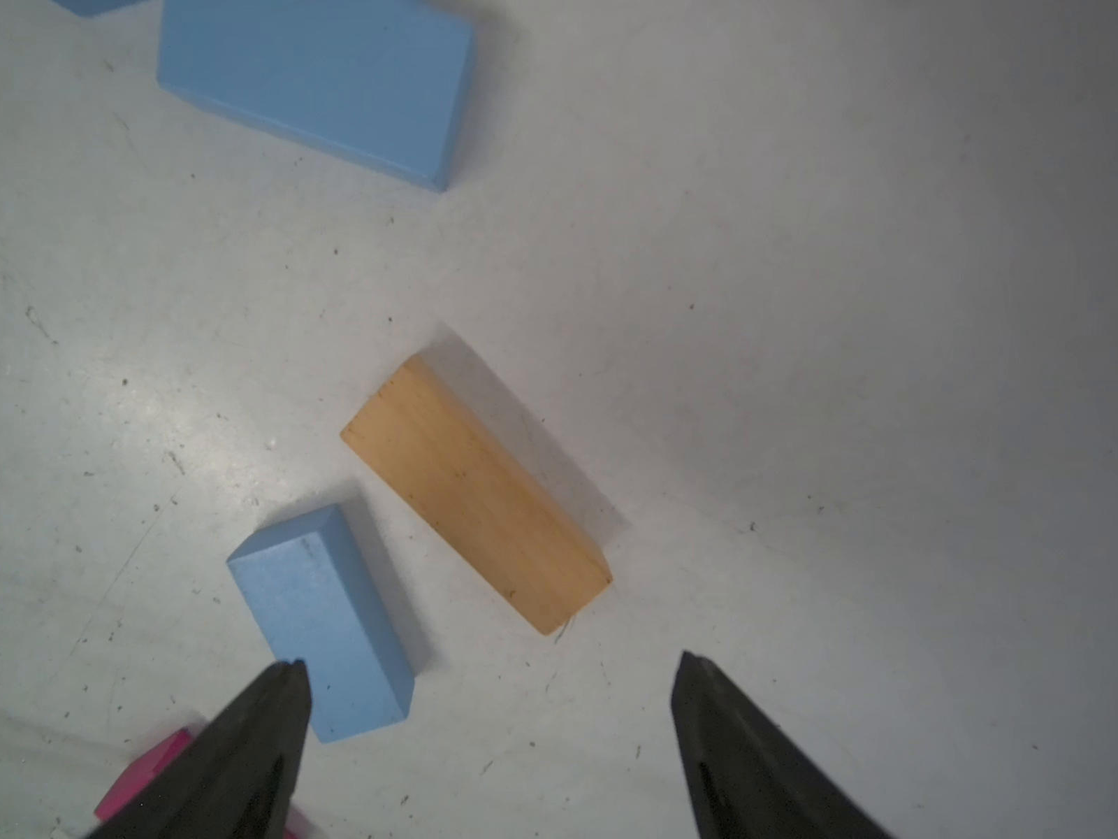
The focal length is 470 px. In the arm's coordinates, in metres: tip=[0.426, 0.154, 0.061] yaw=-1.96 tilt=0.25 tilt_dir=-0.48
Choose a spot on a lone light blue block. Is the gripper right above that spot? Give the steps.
Lone light blue block: at (328, 625)
Going straight down, the gripper lands at: (495, 600)
Gap right in the picture ≈ -0.044 m
Gap up in the picture ≈ -0.008 m
Picture right, in the arm's axes = (cos(yaw), sin(yaw)) = (cos(-1.96), sin(-1.96)) = (-0.379, -0.925)
Picture up, in the arm's axes = (-sin(yaw), cos(yaw)) = (0.925, -0.379)
Move = gap right × picture right + gap up × picture up = -0.044 × (-0.379, -0.925) + (-0.008) × (0.925, -0.379) = (0.009, 0.044) m
Goal = tip + move = (0.426, 0.154) + (0.009, 0.044) = (0.435, 0.198) m
Distance to move = √(0.009² + 0.044²) = 0.045 m
Lined up (within 0.02 m)? 0.045 ≥ 0.02, so no
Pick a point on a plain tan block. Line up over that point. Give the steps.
Plain tan block: at (473, 493)
Going straight down, the gripper lands at: (495, 600)
Gap right in the picture ≈ -0.005 m
Gap up in the picture ≈ 0.028 m
Picture right, in the arm's axes = (cos(yaw), sin(yaw)) = (cos(-1.96), sin(-1.96)) = (-0.379, -0.925)
Picture up, in the arm's axes = (-sin(yaw), cos(yaw)) = (0.925, -0.379)
Move = gap right × picture right + gap up × picture up = -0.005 × (-0.379, -0.925) + 0.028 × (0.925, -0.379) = (0.028, -0.006) m
Goal = tip + move = (0.426, 0.154) + (0.028, -0.006) = (0.454, 0.148) m
Distance to move = √(0.028² + (-0.006)²) = 0.029 m
Already lined up (within 0.02 m)? 0.029 ≥ 0.02, so no
